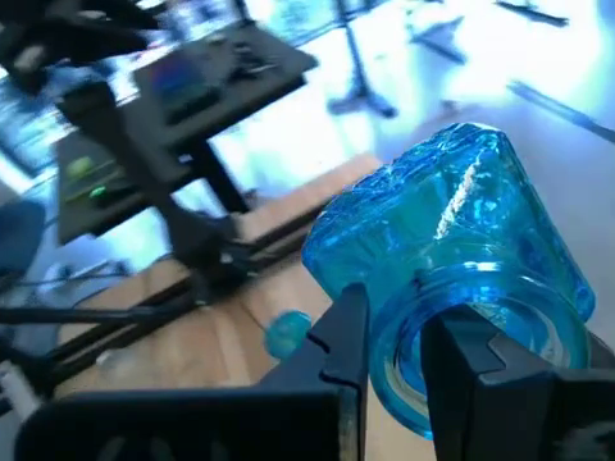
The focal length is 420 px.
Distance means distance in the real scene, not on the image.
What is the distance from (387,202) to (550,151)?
2.198 meters

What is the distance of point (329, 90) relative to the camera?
10.282 ft

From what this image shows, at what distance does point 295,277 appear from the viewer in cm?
78.9

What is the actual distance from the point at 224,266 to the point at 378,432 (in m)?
0.425

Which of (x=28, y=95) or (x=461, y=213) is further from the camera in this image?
(x=28, y=95)

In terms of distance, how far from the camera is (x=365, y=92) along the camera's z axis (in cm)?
291.5

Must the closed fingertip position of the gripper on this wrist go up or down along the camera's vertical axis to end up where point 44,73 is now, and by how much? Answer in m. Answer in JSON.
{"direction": "up", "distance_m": 0.161}

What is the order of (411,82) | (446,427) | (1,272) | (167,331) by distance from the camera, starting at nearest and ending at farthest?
(446,427), (167,331), (1,272), (411,82)

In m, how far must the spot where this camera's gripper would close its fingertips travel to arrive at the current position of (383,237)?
0.017

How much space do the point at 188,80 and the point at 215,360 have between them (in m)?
0.792

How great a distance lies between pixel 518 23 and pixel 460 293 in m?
3.493

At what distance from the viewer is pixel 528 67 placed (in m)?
2.458

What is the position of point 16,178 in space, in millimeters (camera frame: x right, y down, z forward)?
(-2227, -400, 3410)

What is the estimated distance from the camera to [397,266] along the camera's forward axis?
0.105m

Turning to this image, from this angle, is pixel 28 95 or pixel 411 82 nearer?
pixel 28 95

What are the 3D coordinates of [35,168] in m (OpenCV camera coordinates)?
(-2.149, -0.495, 3.509)

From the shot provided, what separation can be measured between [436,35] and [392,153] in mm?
1442

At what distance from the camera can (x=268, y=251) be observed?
0.847m

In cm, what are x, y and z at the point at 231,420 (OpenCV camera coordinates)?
(-0.6, 1.6, 3.6)

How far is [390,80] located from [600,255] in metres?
1.949

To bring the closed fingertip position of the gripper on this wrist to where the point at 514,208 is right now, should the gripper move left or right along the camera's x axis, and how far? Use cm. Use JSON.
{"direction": "right", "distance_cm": 3.2}

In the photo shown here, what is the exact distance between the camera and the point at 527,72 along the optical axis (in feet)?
7.982

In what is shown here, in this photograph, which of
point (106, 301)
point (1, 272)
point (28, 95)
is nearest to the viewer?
point (28, 95)

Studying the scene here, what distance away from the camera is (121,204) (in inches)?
42.09

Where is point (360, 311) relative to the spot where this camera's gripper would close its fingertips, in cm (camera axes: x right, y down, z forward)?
(-1.1, -0.2, -2.2)

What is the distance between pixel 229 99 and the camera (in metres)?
1.070
